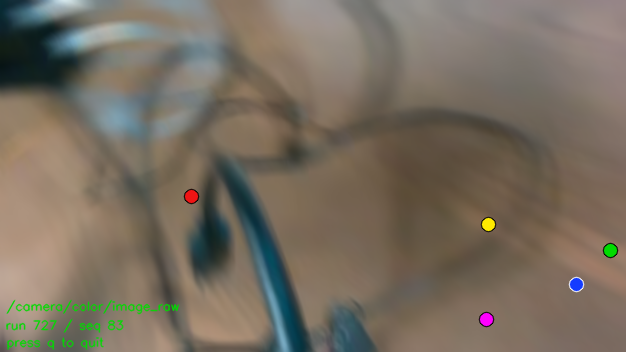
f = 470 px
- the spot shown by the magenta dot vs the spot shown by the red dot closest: spot shown by the magenta dot
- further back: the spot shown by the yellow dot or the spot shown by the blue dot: spot shown by the yellow dot
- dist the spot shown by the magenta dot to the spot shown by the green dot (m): 0.09
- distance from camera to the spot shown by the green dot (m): 0.30
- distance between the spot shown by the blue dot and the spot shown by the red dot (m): 0.38
